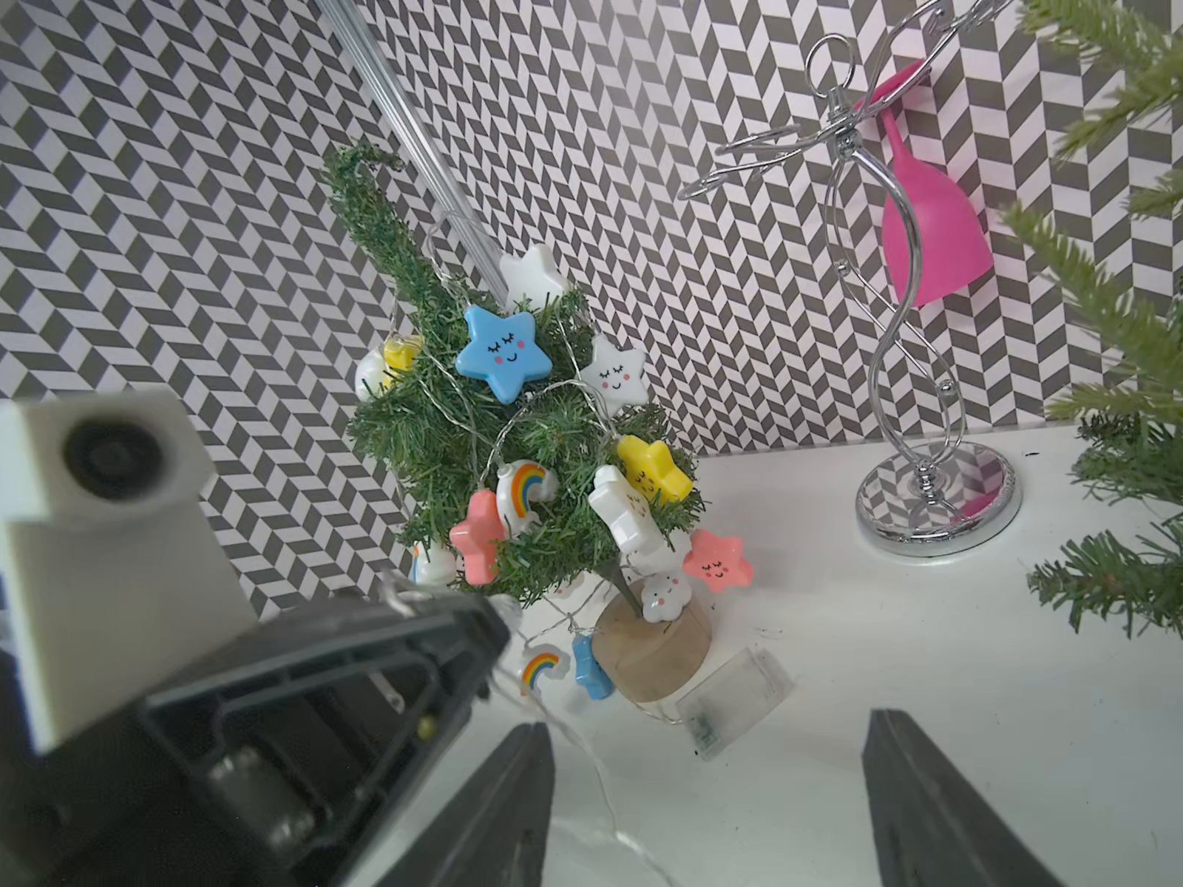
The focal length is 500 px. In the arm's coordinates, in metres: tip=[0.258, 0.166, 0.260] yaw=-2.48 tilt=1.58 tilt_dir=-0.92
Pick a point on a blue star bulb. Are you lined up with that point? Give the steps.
Blue star bulb: pixel (501, 355)
Spot straight below the gripper: below the image
Gap right in the image ≈ -0.092 m
Gap up in the image ≈ 0.251 m
Image right, in the arm's axes = (cos(yaw), sin(yaw)) = (cos(-2.48), sin(-2.48)) = (-0.789, -0.614)
Image up, in the arm's axes = (-sin(yaw), cos(yaw)) = (0.614, -0.789)
Move = gap right × image right + gap up × image up = -0.092 × (-0.789, -0.614) + 0.251 × (0.614, -0.789) = (0.227, -0.142) m
Goal = tip + move = (0.258, 0.166) + (0.227, -0.142) = (0.485, 0.024) m
Distance to move = √(0.227² + (-0.142)²) = 0.268 m
Lined up (within 0.02 m)? 0.268 ≥ 0.02, so no
